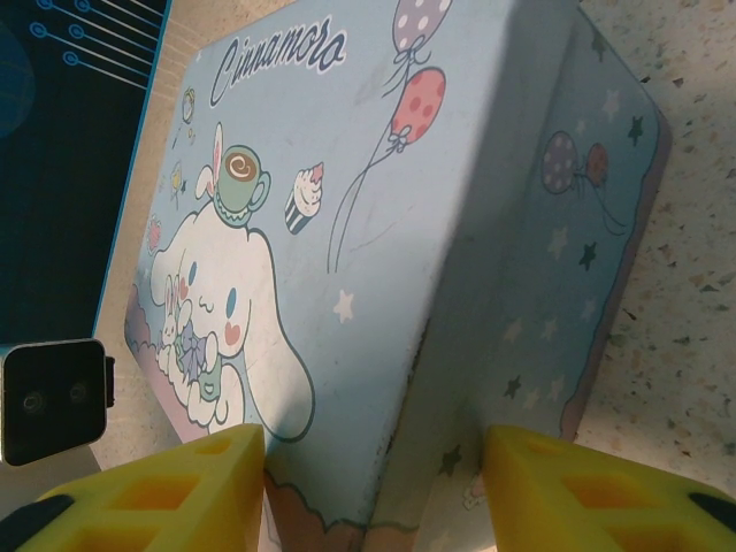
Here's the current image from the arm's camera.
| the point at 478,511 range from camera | 9.5 cm |
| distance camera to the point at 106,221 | 67.2 cm |
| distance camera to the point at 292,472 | 8.5 cm |
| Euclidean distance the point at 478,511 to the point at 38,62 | 75.7 cm |
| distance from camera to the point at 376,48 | 8.7 cm |
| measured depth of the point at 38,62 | 59.0 cm |
